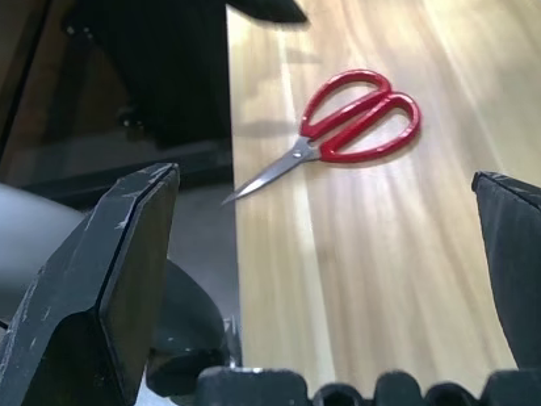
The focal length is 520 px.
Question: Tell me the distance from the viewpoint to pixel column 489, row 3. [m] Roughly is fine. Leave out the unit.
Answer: 0.45

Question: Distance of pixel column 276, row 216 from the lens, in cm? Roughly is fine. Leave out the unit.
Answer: 37

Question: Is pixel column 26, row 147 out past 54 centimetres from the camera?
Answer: Yes.

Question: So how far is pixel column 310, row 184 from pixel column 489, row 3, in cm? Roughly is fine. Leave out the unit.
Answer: 25

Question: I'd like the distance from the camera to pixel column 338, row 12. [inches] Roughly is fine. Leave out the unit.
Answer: 19

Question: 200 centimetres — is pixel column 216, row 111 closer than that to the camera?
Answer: Yes.

